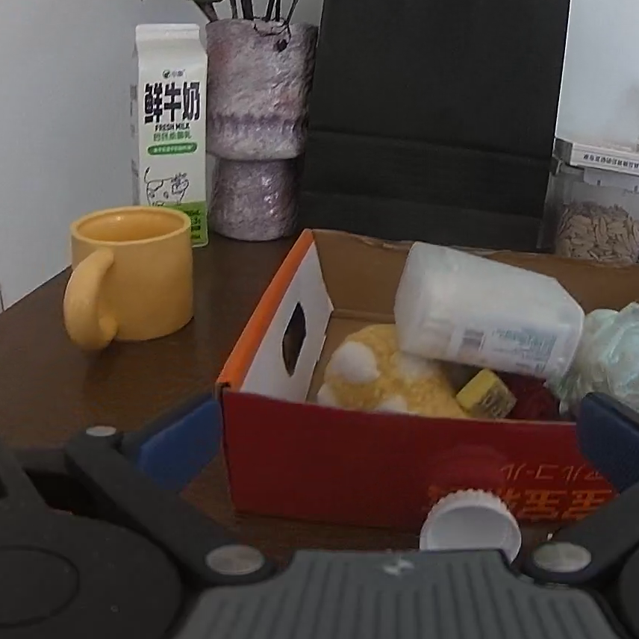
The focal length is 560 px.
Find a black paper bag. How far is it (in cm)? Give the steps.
Position in the image: (438, 55)
Endpoints: (314, 84), (556, 113)
Apparent size = √((556 − 314)² + (113 − 84)²) = 244 px
True size ≈ 24.9 cm
Distance = focal length × true size / apparent size = 560 × 24.9 / 244 = 57.1 cm
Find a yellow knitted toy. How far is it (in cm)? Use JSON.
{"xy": [367, 375], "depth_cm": 25.8}
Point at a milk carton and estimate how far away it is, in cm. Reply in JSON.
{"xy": [172, 62], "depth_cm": 49.0}
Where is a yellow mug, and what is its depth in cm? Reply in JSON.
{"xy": [131, 254], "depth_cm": 34.5}
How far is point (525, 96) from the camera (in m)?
0.534
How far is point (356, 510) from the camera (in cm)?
22.7
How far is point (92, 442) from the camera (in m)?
0.084
